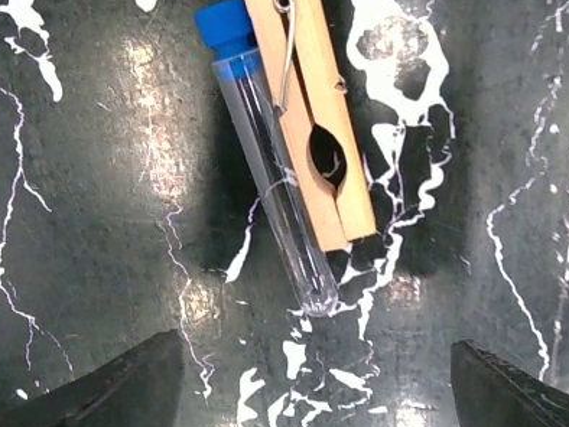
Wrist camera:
How wide is the blue cap @ (226, 28), so I know how far to open the claw (cm)? Reply in plain English.
Answer: 1.2 cm or so.
From this vantage point, how far off is the blue cap @ (226, 28) (cm)? Reply in plain English.
Answer: I'd estimate 13.2 cm.
